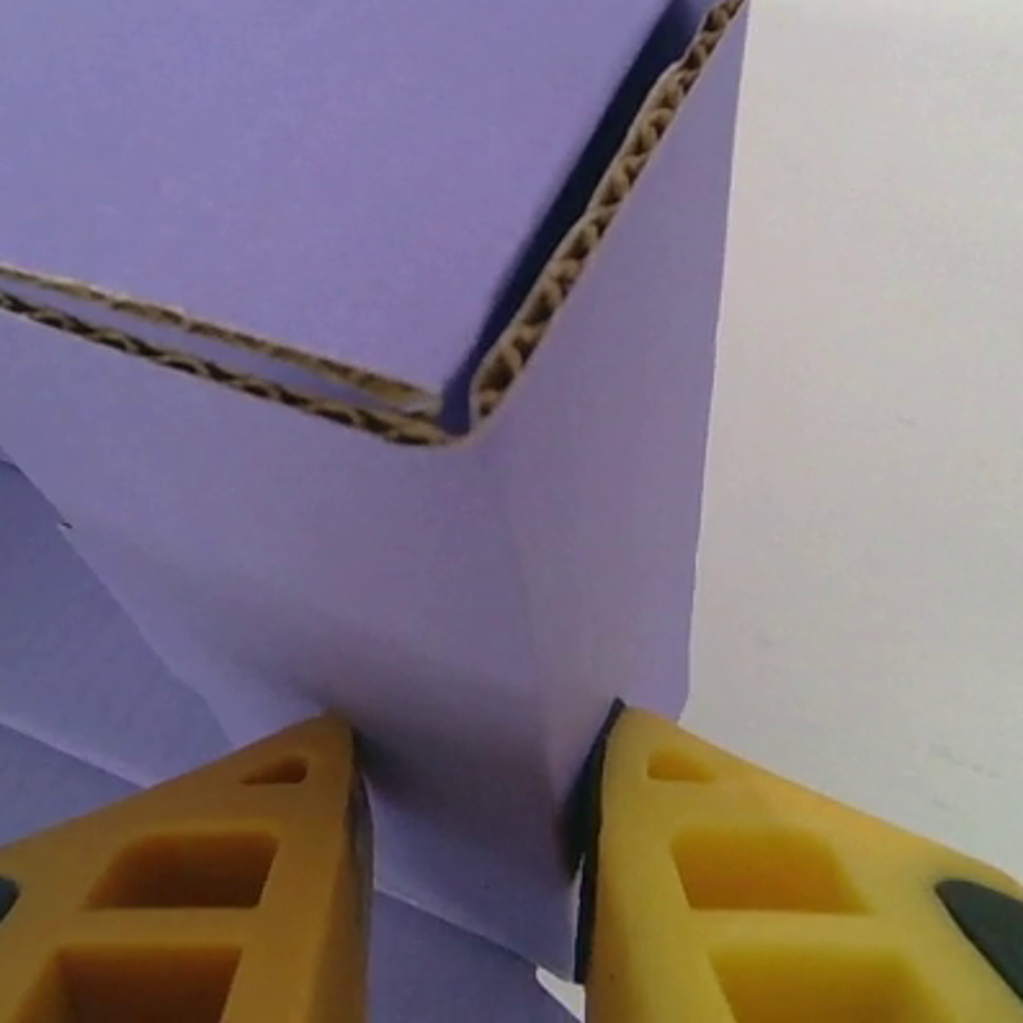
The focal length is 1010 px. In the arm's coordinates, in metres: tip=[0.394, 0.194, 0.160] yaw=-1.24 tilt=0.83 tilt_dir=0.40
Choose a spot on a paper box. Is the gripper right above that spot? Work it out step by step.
Paper box: at (161, 122)
Where the gripper would land: (485, 785)
Gap right in the picture ≈ -0.021 m
Gap up in the picture ≈ 0.045 m
Picture right, in the arm's axes = (cos(yaw), sin(yaw)) = (cos(-1.24), sin(-1.24)) = (0.325, -0.946)
Picture up, in the arm's axes = (-sin(yaw), cos(yaw)) = (0.946, 0.325)
Move = gap right × picture right + gap up × picture up = -0.021 × (0.325, -0.946) + 0.045 × (0.946, 0.325) = (0.036, 0.034) m
Target = tip + move = (0.394, 0.194) + (0.036, 0.034) = (0.430, 0.228) m
Distance to move = √(0.036² + 0.034²) = 0.050 m
Lined up (within 0.02 m)? 0.050 ≥ 0.02, so no
